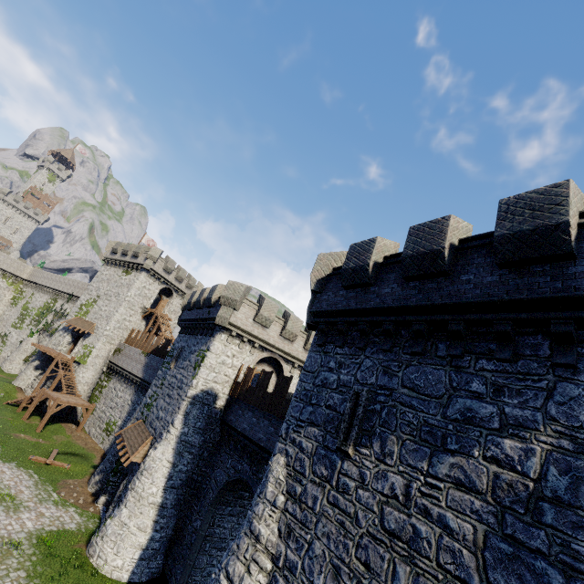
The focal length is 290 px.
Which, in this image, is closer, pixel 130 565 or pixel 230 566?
pixel 230 566

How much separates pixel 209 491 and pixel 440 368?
16.6 meters

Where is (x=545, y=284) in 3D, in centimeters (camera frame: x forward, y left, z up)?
(612, -530, 16)

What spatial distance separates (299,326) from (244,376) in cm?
591

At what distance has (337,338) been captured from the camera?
10.8 metres

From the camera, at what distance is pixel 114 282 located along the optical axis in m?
41.3

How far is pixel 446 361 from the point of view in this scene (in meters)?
7.35

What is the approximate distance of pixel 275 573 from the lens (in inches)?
313

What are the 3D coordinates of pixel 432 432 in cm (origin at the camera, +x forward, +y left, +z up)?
(676, -326, -326)

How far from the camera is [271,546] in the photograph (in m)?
8.39

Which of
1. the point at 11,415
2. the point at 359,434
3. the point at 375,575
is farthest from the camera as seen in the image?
the point at 11,415

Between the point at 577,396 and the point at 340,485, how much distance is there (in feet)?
18.6

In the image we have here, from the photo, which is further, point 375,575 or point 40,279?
point 40,279

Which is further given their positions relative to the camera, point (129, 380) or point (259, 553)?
point (129, 380)

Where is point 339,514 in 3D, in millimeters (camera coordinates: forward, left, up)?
(7438, -1220, -5659)

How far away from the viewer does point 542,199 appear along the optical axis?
653 cm

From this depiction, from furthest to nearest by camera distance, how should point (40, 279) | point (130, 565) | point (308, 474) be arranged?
point (40, 279) > point (130, 565) > point (308, 474)

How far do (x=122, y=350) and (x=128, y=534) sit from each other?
25.3 metres

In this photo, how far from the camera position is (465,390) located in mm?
6691

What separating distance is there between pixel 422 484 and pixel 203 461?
53.8 feet

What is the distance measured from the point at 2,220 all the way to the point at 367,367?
107544 mm

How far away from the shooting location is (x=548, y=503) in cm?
488

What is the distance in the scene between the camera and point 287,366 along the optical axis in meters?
23.2
